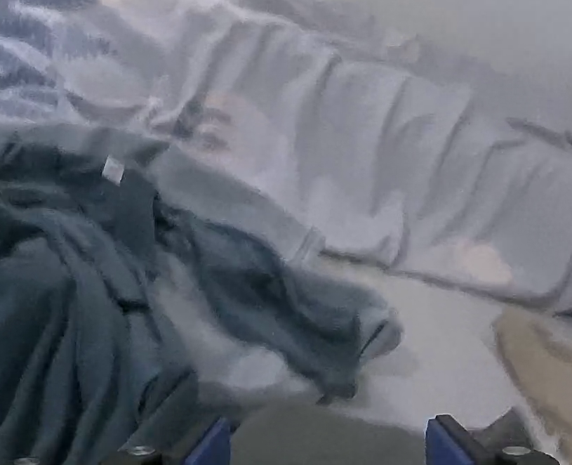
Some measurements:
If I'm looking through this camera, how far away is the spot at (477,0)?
48.7 inches
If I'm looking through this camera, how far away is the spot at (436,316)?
22.1 inches
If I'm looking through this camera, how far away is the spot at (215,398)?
10.1 inches
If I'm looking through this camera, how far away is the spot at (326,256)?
22.7 inches
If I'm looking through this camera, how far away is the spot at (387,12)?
47.9 inches
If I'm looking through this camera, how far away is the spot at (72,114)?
21.4 inches
